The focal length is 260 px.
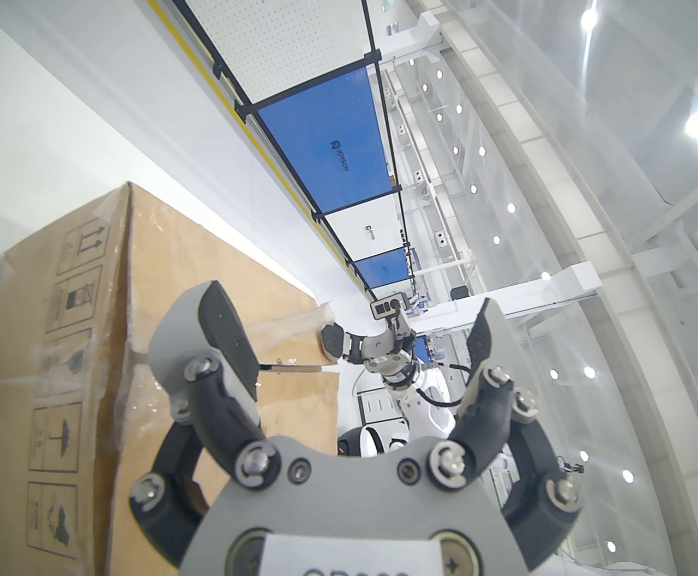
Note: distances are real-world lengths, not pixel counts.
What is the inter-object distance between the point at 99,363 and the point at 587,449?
23.063 ft

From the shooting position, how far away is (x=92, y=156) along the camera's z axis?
290 millimetres

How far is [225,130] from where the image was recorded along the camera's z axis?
5.804 feet

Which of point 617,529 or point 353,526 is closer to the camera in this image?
point 353,526

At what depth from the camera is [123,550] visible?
0.107 metres

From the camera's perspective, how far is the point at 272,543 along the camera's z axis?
4.5 centimetres

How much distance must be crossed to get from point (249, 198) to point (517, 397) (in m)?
2.131

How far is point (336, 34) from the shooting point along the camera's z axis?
5.480 ft

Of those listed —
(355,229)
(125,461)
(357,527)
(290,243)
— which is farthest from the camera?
(355,229)

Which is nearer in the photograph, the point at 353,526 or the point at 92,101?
the point at 353,526

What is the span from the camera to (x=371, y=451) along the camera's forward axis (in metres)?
2.087

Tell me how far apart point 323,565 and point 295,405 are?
27.8 cm

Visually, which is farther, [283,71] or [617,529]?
[617,529]

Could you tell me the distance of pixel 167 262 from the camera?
18.0 centimetres

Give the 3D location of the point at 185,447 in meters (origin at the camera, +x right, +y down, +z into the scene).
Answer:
(-0.049, 0.046, 0.072)

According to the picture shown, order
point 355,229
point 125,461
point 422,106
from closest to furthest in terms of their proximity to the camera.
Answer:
point 125,461 → point 355,229 → point 422,106

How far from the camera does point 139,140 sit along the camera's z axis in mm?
1091

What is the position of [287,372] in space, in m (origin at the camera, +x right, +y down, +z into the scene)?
(-0.079, 0.097, 0.299)

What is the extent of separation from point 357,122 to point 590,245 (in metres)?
3.969

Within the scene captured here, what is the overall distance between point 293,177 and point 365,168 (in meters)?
0.760

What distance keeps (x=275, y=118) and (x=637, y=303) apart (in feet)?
17.231

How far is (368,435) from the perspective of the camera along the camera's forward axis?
2210mm

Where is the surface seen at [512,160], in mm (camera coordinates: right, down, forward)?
(2984, -2450, 4855)
